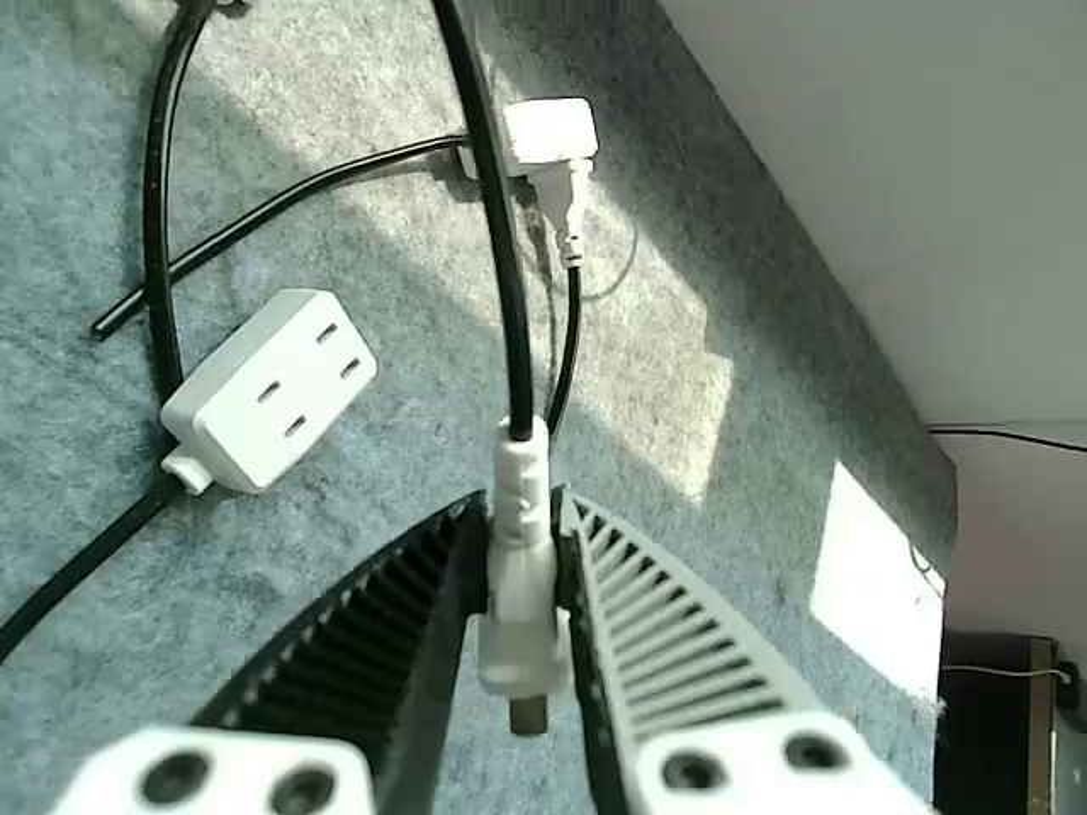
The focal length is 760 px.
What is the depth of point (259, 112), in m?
0.217
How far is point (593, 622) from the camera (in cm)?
9.6
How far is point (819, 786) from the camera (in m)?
0.071
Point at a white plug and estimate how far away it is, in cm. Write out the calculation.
Pixel: (289, 372)
Opposite edges: (181, 480), (345, 315)
Apparent size = sqrt((345 - 181)^2 + (480 - 315)^2) = 233 px
Actual size: about 5.8 cm
Distance = focal length * actual size / apparent size = 760 * 5.8 / 233 = 18.9 cm
